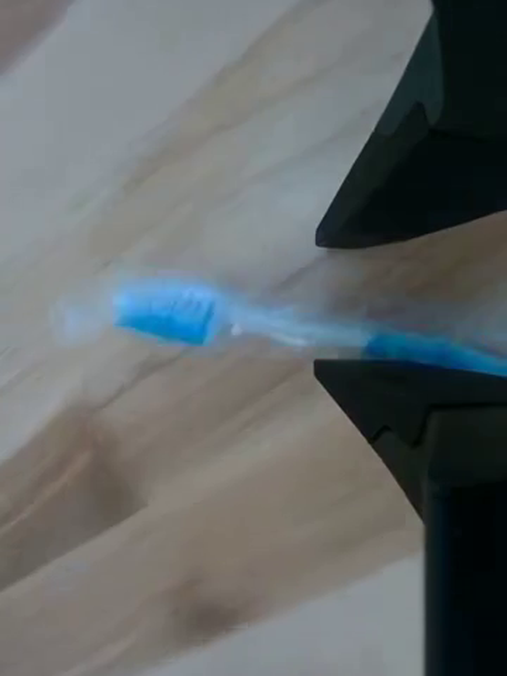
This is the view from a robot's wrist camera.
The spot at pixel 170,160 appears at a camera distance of 12.4 cm.
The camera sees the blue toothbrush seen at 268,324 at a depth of 12.0 cm.
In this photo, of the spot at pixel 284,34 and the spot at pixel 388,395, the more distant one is the spot at pixel 284,34.
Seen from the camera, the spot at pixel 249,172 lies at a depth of 11.8 cm.
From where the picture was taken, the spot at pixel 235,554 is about 12.8 cm away.
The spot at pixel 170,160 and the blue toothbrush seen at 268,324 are 5.1 cm apart.
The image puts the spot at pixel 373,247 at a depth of 11.1 cm.
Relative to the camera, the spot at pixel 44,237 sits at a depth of 13.7 cm.
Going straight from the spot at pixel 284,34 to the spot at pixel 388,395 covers 9.5 cm.
